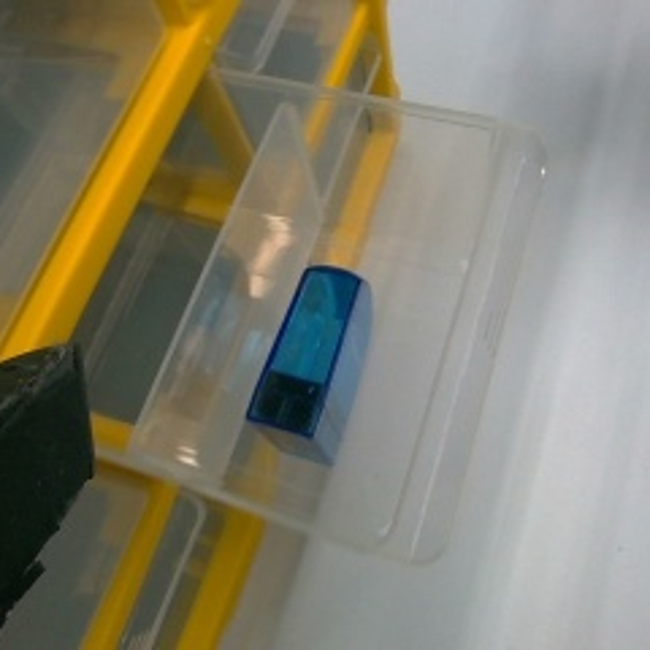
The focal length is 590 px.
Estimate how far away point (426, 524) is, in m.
0.13
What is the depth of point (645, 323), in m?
0.33
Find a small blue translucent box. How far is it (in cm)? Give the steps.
Position in the image: (310, 375)
Edge pixels: (285, 451), (345, 271)
Apparent size = sqrt((345 - 285)**2 + (451 - 271)**2) = 190 px
Physical size ~ 5.8 cm
Distance from the camera = focal length * physical size / apparent size = 590 * 5.8 / 190 = 18.0 cm
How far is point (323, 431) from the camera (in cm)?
17.2
